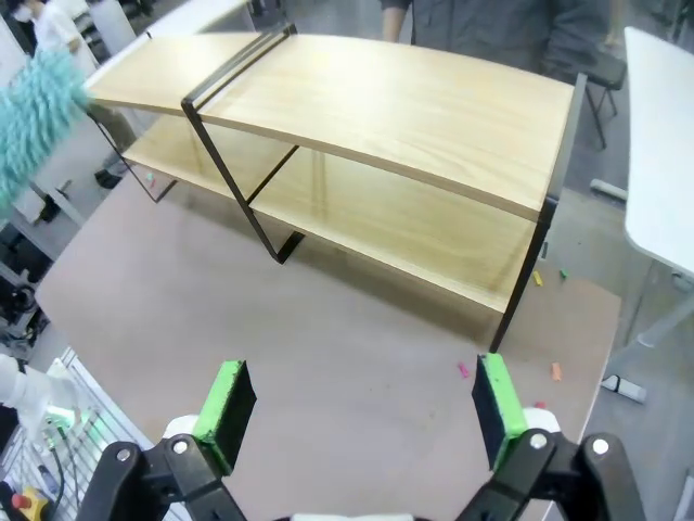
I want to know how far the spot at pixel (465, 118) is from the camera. It's 339 millimetres away.
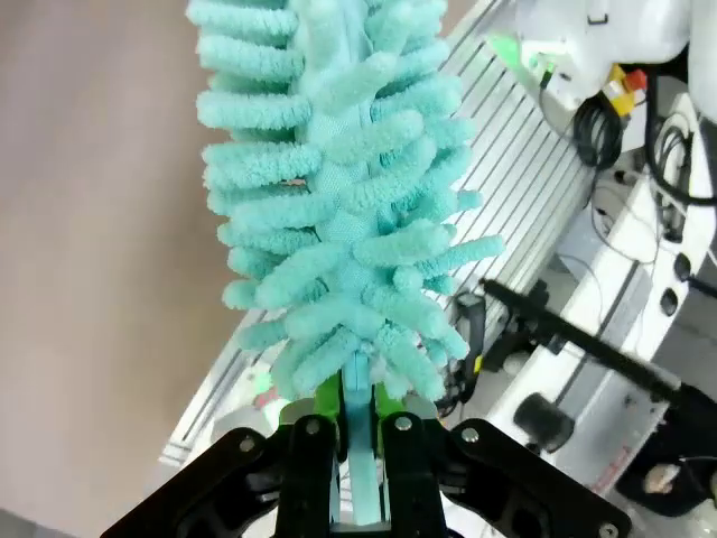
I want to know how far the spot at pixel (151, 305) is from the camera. It's 340 millimetres away.
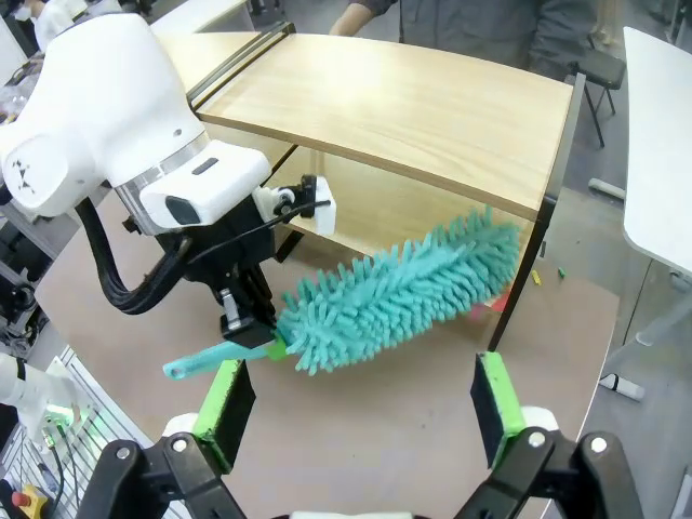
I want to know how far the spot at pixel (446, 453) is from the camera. It's 491 millimetres away.
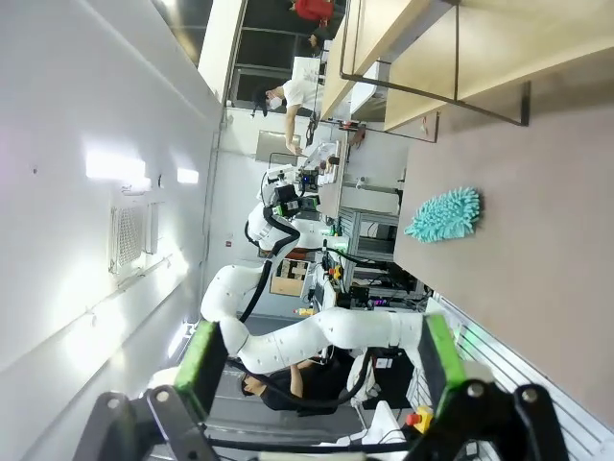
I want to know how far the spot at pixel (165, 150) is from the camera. It's 3462 millimetres away.
